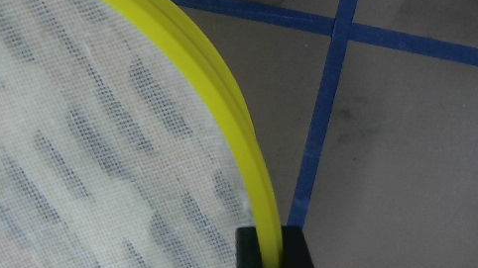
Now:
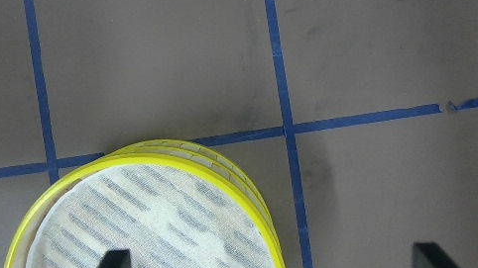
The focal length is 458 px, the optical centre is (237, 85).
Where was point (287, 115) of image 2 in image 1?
[348, 2]
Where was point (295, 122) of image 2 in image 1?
[357, 19]
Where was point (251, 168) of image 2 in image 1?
[253, 73]
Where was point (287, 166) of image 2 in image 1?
[314, 90]
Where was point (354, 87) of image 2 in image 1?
out of view
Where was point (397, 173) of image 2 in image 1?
out of view
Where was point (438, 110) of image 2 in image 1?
out of view
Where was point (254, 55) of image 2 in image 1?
out of view
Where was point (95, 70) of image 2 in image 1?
out of view
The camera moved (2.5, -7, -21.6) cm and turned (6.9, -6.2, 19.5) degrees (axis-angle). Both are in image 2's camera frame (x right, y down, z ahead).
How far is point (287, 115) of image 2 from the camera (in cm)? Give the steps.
Match in image 1: (348, 2)
Lens distortion: small
Without the rotation = (348, 2) rotated by (-6.9, 6.2, -19.5) degrees = (373, 15)
Shift in y = 15 - 115 = -100 px
Pixels from centre = 15 - 85 = -70 px
Depth = (focal length · move down - pixels from centre · move ahead) / shift = (458 · (-7) - (-70) · (-21.6)) / (-100) = (-3206 - 1512) / (-100) = -4718 / (-100) = 47.2 cm
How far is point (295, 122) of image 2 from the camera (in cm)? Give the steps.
Match in image 1: (357, 19)
Lens distortion: small
Without the rotation = (357, 19) rotated by (-6.9, 6.2, -19.5) degrees = (388, 27)
Shift in y = 27 - 122 = -95 px
Pixels from centre = 27 - 85 = -58 px
Depth = (focal length · move down - pixels from centre · move ahead) / shift = (458 · (-7) - (-58) · (-21.6)) / (-95) = (-3206 - 1252.8) / (-95) = -4458.8 / (-95) = 46.9 cm
